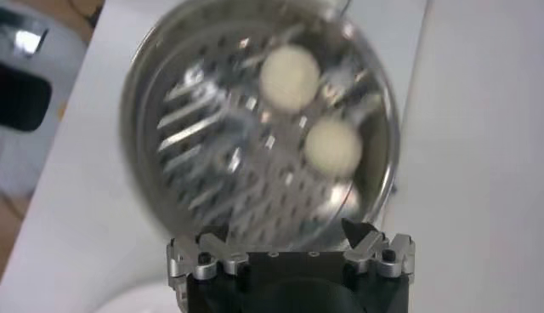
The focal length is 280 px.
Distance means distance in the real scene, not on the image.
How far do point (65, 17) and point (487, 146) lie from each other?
139.3cm

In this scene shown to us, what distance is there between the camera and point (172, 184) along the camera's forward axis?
31.6cm

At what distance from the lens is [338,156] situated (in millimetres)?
332

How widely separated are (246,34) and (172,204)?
227mm

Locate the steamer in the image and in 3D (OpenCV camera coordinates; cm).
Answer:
(195,171), at (-9.1, 1.1, 32.6)

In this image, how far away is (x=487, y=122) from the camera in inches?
20.18

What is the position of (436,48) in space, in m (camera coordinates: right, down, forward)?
(0.344, -0.239, 0.588)

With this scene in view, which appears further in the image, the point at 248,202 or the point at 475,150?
the point at 475,150

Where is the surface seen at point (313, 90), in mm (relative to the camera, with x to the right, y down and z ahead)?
(47, -85, 337)

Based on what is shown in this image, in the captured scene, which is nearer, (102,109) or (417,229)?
(102,109)

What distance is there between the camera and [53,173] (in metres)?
0.407

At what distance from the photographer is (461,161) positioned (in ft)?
1.659

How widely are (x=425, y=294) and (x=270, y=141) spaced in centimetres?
37.5

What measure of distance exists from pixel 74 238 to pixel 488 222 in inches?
26.77

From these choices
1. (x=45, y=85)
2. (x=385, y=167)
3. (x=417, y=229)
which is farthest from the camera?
(x=45, y=85)

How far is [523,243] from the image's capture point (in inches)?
19.40

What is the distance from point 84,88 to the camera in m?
0.427

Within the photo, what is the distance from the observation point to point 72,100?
1.384 feet
